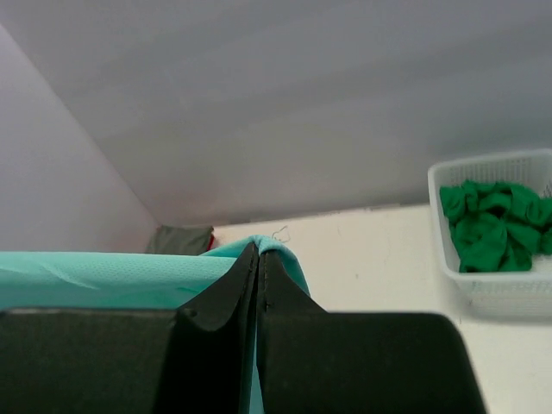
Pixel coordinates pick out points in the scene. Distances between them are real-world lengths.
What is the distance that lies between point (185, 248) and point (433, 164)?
2.300ft

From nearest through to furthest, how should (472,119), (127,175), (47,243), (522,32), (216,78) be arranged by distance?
(522,32) < (472,119) < (216,78) < (47,243) < (127,175)

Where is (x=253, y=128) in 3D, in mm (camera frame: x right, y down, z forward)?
(-60, -215, 871)

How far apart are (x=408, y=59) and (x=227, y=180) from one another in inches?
22.88

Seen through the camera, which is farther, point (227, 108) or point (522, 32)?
point (227, 108)

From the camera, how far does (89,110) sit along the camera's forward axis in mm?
956

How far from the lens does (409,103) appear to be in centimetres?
73.2

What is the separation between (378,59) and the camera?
685 mm

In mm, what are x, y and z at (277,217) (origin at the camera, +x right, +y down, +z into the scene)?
(3, 18, 1084)

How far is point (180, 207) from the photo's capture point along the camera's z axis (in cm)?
116.3

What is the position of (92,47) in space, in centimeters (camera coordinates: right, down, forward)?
(-44.8, -40.1, 81.5)

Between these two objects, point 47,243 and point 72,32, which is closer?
point 72,32

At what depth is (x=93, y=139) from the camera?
1032mm

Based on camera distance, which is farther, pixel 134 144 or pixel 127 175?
pixel 127 175

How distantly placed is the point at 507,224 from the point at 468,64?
324mm

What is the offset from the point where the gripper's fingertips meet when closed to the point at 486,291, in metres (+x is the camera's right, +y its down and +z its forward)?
(0.379, 0.125, 0.445)

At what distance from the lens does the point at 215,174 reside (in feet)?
3.334

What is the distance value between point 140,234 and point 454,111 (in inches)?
39.89

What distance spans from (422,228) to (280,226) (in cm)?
39.4

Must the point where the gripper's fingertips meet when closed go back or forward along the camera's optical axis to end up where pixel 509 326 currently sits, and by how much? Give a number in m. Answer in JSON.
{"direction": "forward", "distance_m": 0.434}

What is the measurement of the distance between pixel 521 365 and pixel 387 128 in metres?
0.523

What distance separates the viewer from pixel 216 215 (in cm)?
114.5

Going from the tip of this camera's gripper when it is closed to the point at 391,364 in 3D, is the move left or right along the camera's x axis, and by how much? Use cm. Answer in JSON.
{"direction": "right", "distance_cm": 1.7}

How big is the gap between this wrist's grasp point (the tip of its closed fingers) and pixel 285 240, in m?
0.817

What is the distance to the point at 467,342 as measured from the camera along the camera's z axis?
58.7 cm

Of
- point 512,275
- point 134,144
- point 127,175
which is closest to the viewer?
point 512,275

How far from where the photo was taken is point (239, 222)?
3.744ft
